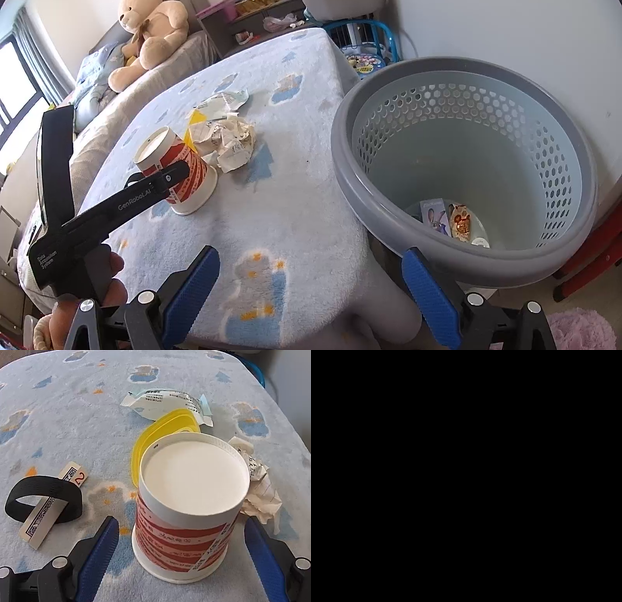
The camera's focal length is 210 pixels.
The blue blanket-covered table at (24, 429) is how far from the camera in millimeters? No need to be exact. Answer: Roughly 247 mm.
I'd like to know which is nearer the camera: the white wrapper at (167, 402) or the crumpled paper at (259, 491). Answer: The crumpled paper.
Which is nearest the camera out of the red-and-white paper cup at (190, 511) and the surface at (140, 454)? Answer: The red-and-white paper cup at (190, 511).
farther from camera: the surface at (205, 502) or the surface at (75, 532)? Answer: The surface at (75, 532).
